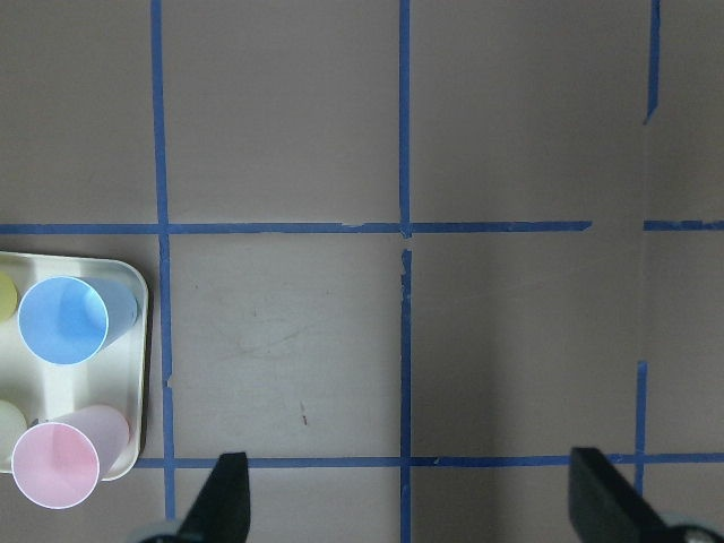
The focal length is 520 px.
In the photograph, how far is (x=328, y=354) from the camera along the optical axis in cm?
53.0

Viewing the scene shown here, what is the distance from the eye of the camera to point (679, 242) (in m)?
0.52

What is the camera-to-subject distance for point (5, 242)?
1.697 feet

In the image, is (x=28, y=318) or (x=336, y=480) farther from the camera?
(x=336, y=480)

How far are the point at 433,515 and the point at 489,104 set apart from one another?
420 mm

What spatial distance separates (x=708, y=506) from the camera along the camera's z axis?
0.55 m

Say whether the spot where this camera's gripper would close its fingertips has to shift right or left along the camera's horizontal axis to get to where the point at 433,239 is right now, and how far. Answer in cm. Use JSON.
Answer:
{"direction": "right", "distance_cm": 5.6}

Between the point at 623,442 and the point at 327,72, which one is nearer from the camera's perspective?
the point at 327,72

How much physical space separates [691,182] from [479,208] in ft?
0.70

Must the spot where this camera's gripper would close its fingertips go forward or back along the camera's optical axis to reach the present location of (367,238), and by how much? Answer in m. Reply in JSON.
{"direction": "forward", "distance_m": 0.360}

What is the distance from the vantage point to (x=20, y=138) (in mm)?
509

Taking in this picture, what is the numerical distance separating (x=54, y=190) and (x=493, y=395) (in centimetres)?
48.2

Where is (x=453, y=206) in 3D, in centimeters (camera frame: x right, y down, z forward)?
(8.7, -6.6, 51.9)

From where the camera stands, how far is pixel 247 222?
0.52 meters

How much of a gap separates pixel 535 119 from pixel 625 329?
0.753ft

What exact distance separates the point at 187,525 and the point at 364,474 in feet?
1.50

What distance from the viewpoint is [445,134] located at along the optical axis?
513 mm

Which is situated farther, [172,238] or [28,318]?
[172,238]

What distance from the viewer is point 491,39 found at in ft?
1.66

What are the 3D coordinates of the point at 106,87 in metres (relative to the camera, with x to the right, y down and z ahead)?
(-0.249, -0.180, 0.506)

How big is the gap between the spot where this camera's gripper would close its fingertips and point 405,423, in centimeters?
38.9

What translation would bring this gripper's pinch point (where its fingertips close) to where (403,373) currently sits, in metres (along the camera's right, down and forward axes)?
(0.026, 0.044, 0.372)

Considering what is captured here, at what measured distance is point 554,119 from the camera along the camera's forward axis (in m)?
0.51

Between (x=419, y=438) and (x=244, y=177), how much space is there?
0.32 metres

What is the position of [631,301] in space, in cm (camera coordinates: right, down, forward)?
(26.9, 2.8, 52.8)
